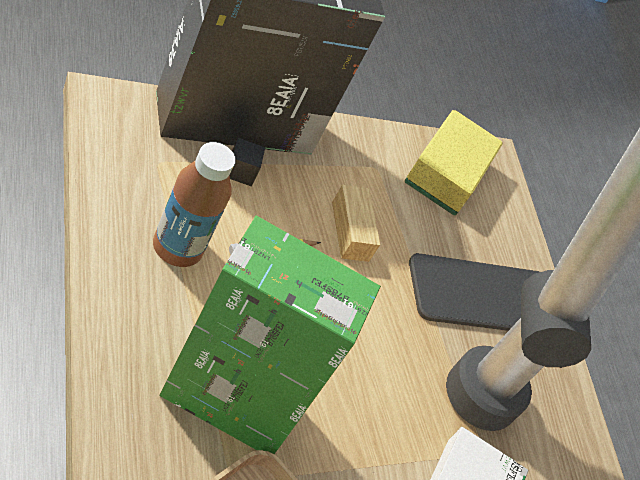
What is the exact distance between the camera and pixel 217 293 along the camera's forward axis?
74.6 centimetres

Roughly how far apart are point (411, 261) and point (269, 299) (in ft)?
1.091

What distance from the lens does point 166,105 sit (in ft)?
3.327

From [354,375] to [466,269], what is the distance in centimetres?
18.7

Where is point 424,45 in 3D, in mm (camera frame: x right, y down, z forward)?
(250, -466, 2555)

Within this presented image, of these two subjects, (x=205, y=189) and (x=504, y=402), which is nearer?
(x=205, y=189)

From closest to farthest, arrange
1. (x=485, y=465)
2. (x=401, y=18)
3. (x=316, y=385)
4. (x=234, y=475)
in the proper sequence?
(x=316, y=385) < (x=234, y=475) < (x=485, y=465) < (x=401, y=18)

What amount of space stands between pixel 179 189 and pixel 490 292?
343 millimetres

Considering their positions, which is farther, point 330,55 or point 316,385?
point 330,55

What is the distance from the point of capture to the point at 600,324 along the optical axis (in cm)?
219.8

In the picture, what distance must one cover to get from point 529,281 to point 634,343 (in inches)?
55.49

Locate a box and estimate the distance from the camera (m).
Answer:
(269, 337), 0.758 m

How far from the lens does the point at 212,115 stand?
1015 millimetres

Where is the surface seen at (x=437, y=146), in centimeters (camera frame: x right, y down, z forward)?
(12.2, -9.7, 110.3)

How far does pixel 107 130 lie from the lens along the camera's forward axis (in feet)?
3.309

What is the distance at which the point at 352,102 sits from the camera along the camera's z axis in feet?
7.665

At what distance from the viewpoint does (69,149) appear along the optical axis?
980mm

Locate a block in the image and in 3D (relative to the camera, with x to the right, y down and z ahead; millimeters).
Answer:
(355, 223), at (34, -16, 1012)

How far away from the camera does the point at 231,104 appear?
3.302ft
